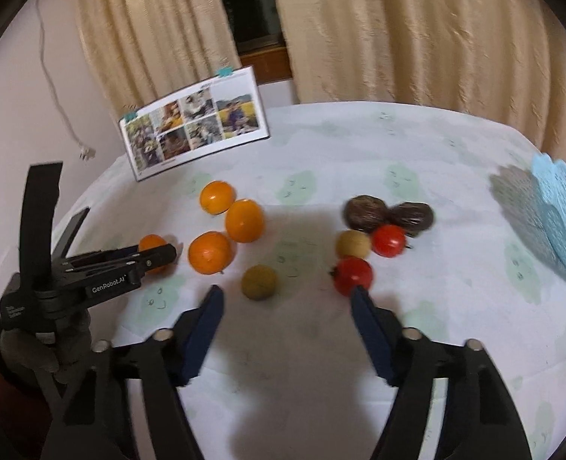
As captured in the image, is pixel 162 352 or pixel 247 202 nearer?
pixel 162 352

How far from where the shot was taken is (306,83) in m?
0.570

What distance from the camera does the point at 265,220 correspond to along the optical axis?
0.772 feet

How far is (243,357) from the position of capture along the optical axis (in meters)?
0.139

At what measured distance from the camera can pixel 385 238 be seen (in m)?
0.163

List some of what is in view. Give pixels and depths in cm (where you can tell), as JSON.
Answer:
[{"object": "red tomato", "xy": [353, 275], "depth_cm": 14.5}, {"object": "light blue lace-pattern basket", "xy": [562, 224]}, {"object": "small yellow-green fruit", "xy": [259, 282], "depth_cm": 16.0}, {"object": "pale round fruit", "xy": [351, 244], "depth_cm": 16.6}]

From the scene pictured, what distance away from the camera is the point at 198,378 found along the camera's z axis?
0.131 m

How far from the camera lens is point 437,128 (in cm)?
31.8

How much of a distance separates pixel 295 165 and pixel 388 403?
28.2 centimetres

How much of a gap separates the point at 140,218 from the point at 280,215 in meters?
0.222

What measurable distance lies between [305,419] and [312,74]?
2.406ft

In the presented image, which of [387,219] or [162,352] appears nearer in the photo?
[162,352]

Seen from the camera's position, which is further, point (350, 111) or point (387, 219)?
point (350, 111)

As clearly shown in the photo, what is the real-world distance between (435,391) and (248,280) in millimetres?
152

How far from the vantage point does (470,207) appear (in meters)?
0.184

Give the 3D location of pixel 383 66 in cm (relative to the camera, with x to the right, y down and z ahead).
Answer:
(30.1, -49.3, 51.4)

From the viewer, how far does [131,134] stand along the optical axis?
1.203 feet

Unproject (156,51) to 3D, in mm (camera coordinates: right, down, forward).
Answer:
(-423, -591, 504)
